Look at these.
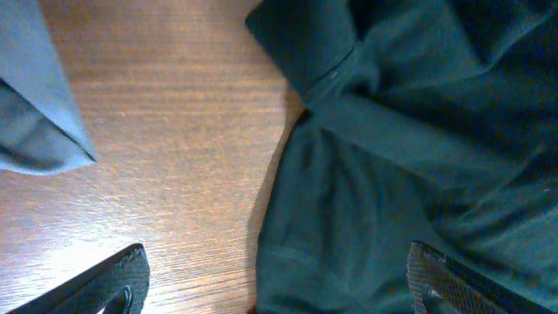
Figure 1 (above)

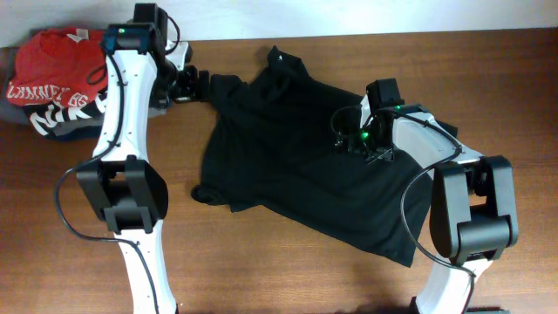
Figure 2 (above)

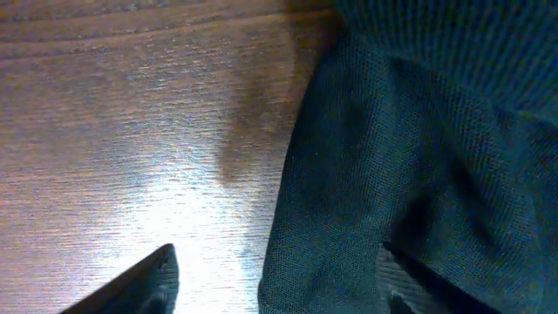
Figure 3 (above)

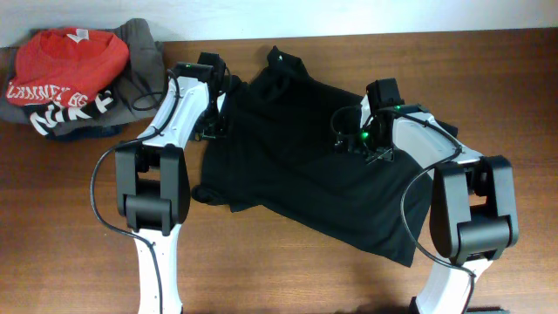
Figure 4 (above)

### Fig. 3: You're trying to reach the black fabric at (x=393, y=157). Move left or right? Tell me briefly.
The black fabric at (x=393, y=157)? right.

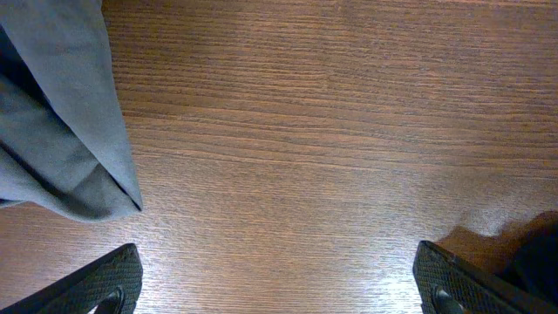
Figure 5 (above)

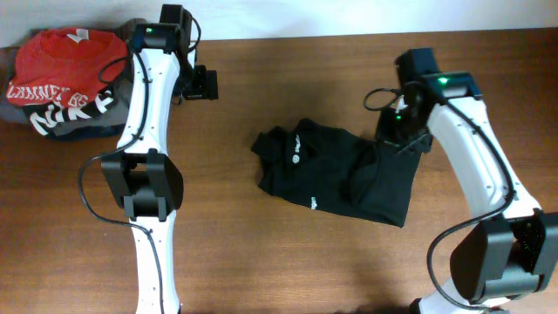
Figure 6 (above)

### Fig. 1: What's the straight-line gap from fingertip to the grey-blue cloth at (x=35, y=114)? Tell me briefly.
Distance is 13.0cm.

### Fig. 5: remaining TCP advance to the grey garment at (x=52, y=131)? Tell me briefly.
I'd say 4.8cm.

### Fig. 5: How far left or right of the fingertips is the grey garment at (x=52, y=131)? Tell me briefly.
10.2cm left, approximately.

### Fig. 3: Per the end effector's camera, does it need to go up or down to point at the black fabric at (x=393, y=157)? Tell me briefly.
Shift up.

